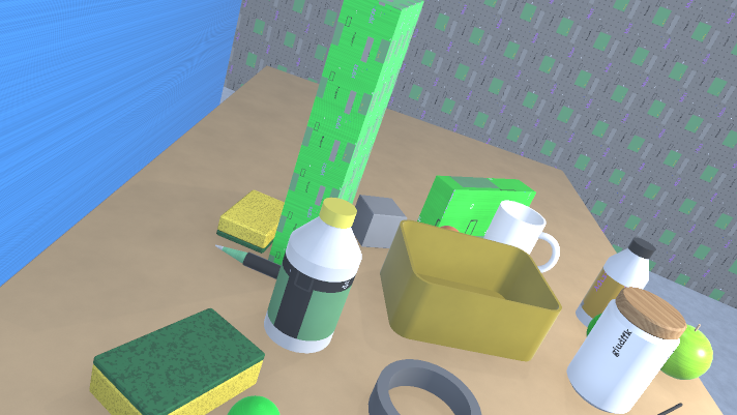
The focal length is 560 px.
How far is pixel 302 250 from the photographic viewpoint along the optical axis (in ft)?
1.556

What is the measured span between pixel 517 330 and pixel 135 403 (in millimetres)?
380

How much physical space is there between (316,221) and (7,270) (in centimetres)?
40.9

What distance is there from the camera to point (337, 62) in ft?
1.703

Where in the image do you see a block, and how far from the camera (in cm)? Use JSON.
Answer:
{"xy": [376, 220], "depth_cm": 70.3}

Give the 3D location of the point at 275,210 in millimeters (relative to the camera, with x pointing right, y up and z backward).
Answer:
(-111, -4, -675)

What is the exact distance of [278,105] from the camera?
1.099 metres

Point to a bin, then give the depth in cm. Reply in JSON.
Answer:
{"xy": [463, 309], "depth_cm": 56.9}

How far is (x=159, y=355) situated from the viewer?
16.23 inches

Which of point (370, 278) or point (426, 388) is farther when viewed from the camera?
point (370, 278)

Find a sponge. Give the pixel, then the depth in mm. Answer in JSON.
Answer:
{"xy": [174, 376], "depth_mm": 400}

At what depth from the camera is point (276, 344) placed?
0.512 metres

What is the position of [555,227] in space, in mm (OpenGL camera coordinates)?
(340, -36, -1010)

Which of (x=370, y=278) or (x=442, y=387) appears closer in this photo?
(x=442, y=387)

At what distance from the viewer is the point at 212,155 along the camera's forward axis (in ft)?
2.656

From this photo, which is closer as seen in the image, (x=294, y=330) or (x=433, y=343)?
(x=294, y=330)

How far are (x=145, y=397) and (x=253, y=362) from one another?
3.35 inches

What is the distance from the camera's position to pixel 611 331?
555 millimetres

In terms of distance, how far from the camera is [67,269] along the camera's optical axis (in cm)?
51.1

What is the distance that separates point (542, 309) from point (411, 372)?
165mm
